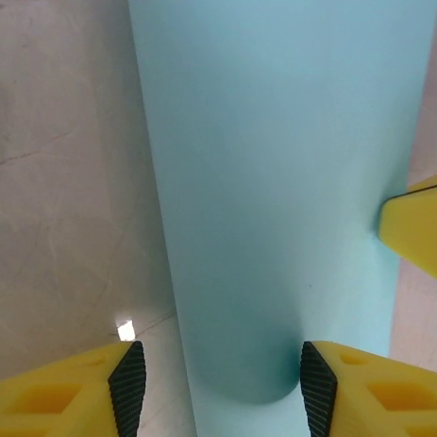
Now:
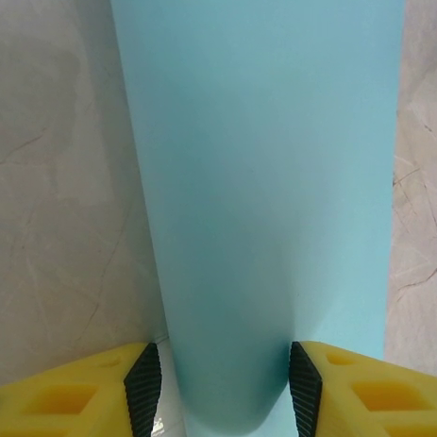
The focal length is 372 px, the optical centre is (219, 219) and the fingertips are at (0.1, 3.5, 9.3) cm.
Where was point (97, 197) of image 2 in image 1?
[112, 188]
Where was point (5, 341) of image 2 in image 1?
[24, 315]
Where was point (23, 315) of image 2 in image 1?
[41, 291]
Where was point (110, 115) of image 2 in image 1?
[126, 119]
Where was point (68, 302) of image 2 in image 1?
[81, 281]
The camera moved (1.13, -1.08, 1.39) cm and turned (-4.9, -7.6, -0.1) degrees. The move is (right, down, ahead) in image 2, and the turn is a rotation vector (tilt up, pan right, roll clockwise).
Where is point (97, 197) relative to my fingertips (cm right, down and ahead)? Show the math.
In image 1: (112, 188)
Lens distortion: small
With the camera's turn undone = (112, 188) rotated by (4.9, 7.6, 0.1) degrees = (163, 157)
Parallax in x = 163 − 97 = 66 px
Pixels from centre = 163 − 219 = -56 px
Depth = (focal length × move right − pixels from centre × move ahead) / parallax = (372 × 1.13 − (-56) × 1.39) / 66 = (420.36 − (-77.84)) / 66 = 498.2 / 66 = 7.5 cm
Right of the camera = (x − centre x) × depth / focal length = (97 − 219) × 7.5 / 372 = -2.5 cm
Down from the camera = (y − centre y) × depth / focal length = (197 − 219) × 7.5 / 372 = -0.4 cm
From the fingertips = (right, down, depth) − fingertips = (-2.5, -0.4, 7.5) − (0.1, 3.5, 9.3) = (-2.6, -3.9, -1.8) cm
Between the fingers? no
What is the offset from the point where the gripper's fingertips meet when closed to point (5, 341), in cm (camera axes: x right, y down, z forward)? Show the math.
In image 1: (24, 315)
Lens distortion: small
With the camera's turn undone = (24, 315) rotated by (4.9, 7.6, 0.1) degrees = (86, 277)
Parallax in x = 86 − 5 = 81 px
Pixels from centre = 86 − 219 = -133 px
Depth = (focal length × move right − pixels from centre × move ahead) / parallax = (372 × 1.13 − (-133) × 1.39) / 81 = (420.36 − (-184.87)) / 81 = 605.23 / 81 = 7.5 cm
Right of the camera = (x − centre x) × depth / focal length = (5 − 219) × 7.5 / 372 = -4.3 cm
Down from the camera = (y − centre y) × depth / focal length = (341 − 219) × 7.5 / 372 = 2.5 cm
From the fingertips = (right, down, depth) − fingertips = (-4.3, 2.5, 7.5) − (0.1, 3.5, 9.3) = (-4.4, -1.0, -1.8) cm
Between the fingers? maybe
